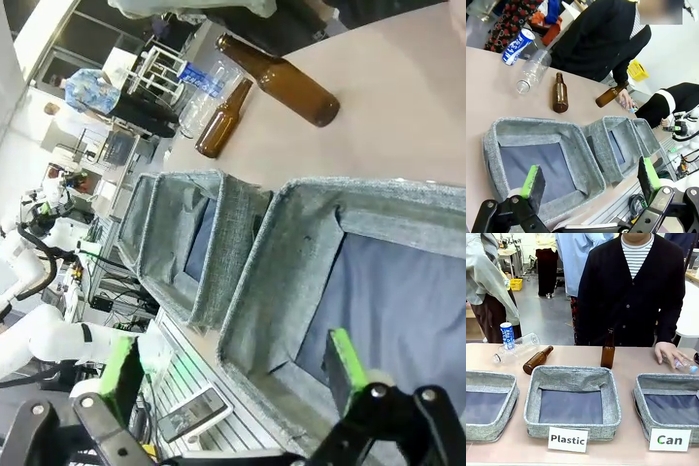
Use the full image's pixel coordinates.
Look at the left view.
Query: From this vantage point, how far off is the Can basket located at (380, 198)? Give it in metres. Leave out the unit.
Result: 0.289
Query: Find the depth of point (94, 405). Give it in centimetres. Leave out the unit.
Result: 9.2
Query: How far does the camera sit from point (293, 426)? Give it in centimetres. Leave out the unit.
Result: 26.2
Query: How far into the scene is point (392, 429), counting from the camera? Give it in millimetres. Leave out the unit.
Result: 85
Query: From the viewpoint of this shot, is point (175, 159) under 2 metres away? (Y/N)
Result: Y
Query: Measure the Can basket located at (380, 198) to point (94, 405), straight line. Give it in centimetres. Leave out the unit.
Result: 27.5
